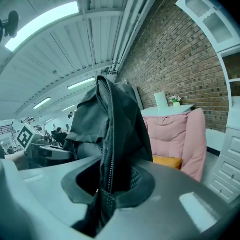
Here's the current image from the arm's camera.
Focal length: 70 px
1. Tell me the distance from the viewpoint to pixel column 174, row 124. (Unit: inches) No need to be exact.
20 in
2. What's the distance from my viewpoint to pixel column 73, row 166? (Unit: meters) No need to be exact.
0.06 m
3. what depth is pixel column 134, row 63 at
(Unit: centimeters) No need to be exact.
175 cm
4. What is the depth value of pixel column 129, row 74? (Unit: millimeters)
2296 mm
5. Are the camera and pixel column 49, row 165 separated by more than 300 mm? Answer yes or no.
No
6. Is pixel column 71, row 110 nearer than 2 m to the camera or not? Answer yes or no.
No
